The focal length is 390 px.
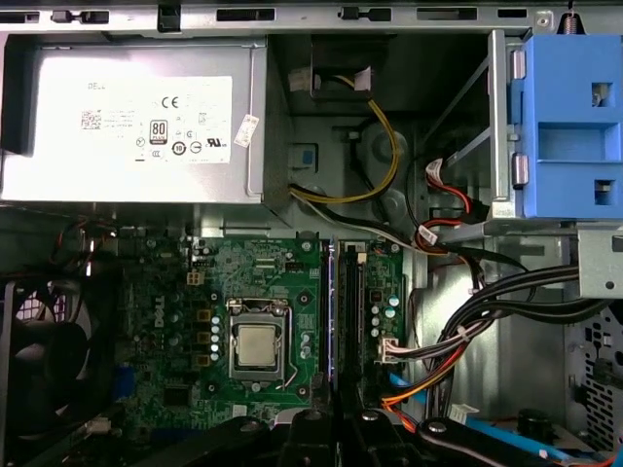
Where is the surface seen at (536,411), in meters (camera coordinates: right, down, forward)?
(0.177, 0.134, 0.298)

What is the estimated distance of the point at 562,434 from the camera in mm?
294

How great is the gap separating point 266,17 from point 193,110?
0.179ft

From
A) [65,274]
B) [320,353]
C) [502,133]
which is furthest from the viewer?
[320,353]

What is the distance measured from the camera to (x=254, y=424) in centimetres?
10.5

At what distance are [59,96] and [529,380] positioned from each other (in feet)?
1.275

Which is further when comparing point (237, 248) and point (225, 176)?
point (237, 248)

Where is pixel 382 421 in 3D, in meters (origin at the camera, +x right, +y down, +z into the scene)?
(0.019, 0.050, 0.104)

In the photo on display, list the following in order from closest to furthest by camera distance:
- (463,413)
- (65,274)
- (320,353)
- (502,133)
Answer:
(502,133), (65,274), (463,413), (320,353)

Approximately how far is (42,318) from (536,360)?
0.366m

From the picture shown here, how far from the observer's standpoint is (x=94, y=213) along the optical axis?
235mm

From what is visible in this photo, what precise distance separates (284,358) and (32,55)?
253 mm

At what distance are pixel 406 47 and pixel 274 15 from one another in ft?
0.221

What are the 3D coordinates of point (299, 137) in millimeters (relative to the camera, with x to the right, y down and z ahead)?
(-10, -88, 336)

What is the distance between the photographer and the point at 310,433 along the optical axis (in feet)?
0.310

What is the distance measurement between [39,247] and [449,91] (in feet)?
0.916

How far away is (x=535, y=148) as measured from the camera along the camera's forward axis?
0.541 ft

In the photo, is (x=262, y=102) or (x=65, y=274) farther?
(x=65, y=274)

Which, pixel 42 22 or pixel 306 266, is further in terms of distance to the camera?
pixel 306 266

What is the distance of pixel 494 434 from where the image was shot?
0.870 feet

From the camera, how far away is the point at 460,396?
32.6cm

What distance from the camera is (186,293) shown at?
0.323 meters

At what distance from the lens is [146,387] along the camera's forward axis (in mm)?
319
